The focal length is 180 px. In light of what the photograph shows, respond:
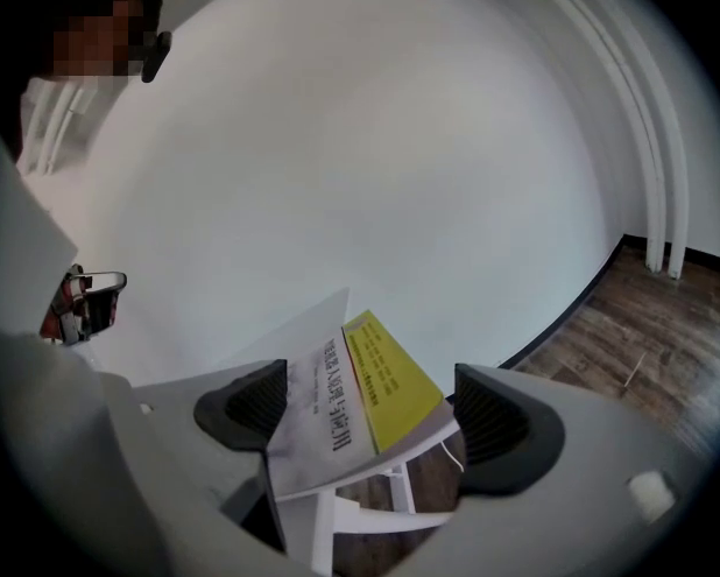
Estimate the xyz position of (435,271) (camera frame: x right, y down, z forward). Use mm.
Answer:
(217, -50, 485)

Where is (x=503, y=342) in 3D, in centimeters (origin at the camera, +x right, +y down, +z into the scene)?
(57.8, 22.1, 58.1)

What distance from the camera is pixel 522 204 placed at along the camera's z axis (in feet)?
1.347

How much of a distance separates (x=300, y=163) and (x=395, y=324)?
0.538m

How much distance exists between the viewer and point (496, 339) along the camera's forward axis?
0.577 meters

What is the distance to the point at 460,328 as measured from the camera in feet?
1.808

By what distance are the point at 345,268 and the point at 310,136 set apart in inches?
14.78

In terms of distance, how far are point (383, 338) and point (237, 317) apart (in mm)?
593

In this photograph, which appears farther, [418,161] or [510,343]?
[510,343]

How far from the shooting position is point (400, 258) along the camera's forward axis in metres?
0.475

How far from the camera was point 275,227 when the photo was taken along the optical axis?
1.479ft

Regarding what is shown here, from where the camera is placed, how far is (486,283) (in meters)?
0.496

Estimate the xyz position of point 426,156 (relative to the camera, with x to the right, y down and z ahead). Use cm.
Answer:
(17.8, -35.1, 38.7)

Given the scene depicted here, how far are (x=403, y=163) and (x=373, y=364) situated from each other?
0.476 metres

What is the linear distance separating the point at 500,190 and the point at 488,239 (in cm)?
15.9

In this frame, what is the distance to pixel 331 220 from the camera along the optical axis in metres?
0.445

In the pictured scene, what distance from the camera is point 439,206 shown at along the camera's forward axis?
0.428 metres

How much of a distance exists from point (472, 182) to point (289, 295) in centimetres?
63.4

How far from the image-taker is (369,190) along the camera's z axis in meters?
0.420

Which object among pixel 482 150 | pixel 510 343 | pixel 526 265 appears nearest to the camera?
pixel 482 150

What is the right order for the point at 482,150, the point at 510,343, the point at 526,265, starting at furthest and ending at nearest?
the point at 510,343 → the point at 526,265 → the point at 482,150

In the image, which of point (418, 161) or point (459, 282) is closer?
point (418, 161)

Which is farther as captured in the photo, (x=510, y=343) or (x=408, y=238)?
(x=510, y=343)
